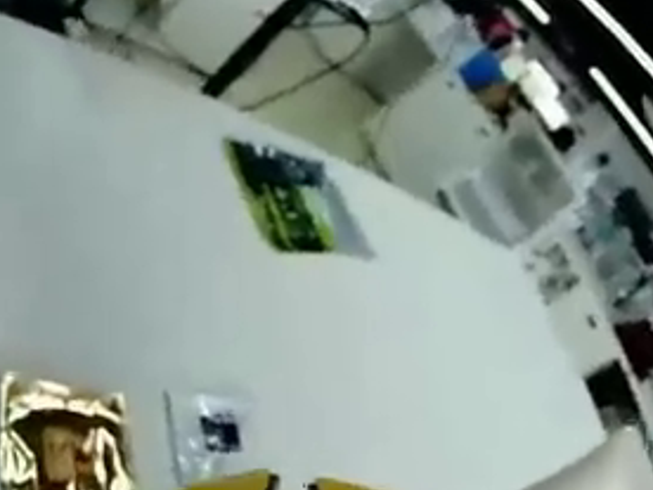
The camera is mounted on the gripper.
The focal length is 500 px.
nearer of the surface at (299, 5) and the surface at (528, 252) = The surface at (299, 5).
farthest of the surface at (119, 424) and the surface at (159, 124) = The surface at (159, 124).
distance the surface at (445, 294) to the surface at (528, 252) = 149.8cm.
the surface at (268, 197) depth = 42.0cm.
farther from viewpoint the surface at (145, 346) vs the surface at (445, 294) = The surface at (445, 294).
